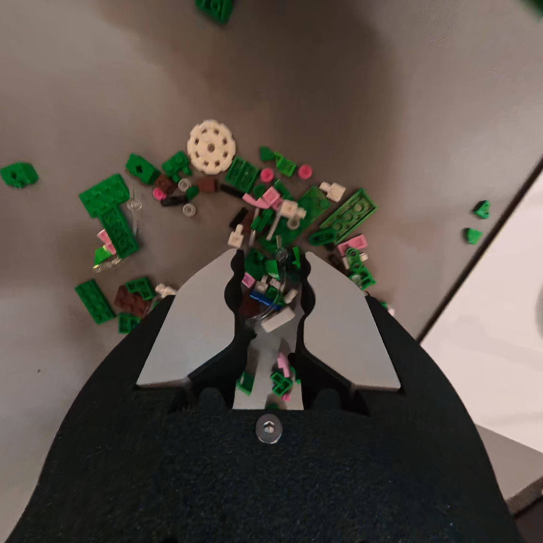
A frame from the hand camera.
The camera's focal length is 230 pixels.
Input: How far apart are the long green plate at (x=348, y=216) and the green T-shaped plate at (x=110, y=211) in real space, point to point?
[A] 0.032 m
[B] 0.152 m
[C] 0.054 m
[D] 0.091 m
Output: B
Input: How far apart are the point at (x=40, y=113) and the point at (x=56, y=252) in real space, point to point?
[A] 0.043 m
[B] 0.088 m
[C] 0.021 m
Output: B
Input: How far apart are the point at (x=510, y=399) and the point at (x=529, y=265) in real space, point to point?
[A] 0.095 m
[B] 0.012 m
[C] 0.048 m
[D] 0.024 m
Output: A
